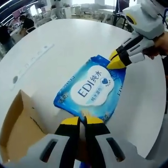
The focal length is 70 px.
How far into the scene is the round white table at (73, 42), counting from the camera?
293 millimeters

i need the depth for the point at (103, 138)
51 millimeters

Which would the camera see as farther away: the point at (140, 59) or the point at (73, 33)?
the point at (73, 33)

Checking: how far is the point at (45, 63) from my camera right now?
243 millimeters

